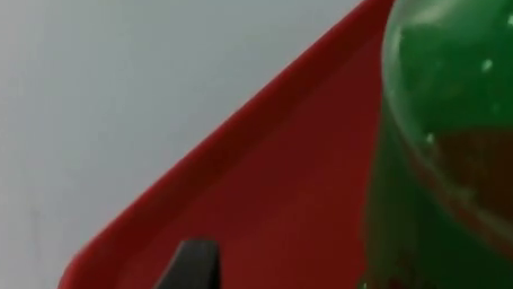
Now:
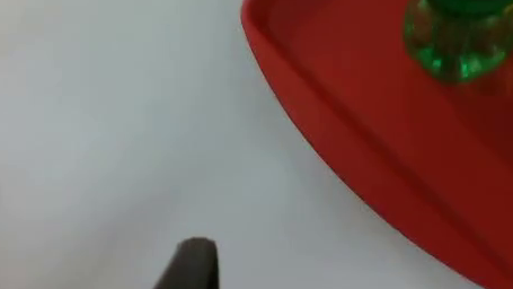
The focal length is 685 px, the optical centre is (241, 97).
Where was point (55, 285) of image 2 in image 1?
out of view
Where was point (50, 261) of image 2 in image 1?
out of view
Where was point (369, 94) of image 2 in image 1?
out of view
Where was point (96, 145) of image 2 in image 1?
out of view
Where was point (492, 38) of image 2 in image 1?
out of view
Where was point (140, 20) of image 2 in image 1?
out of view
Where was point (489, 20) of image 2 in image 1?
out of view
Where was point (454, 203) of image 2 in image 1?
out of view
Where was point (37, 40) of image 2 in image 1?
out of view
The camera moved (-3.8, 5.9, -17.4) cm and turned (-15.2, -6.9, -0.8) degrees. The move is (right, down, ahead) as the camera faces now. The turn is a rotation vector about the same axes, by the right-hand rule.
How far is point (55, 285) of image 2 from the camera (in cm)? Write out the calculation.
Match in image 1: out of view, so can't triangulate
Depth by eye ~ 41.3 cm
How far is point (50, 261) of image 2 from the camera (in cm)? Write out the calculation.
Match in image 1: out of view, so can't triangulate
Depth by eye ~ 41.8 cm
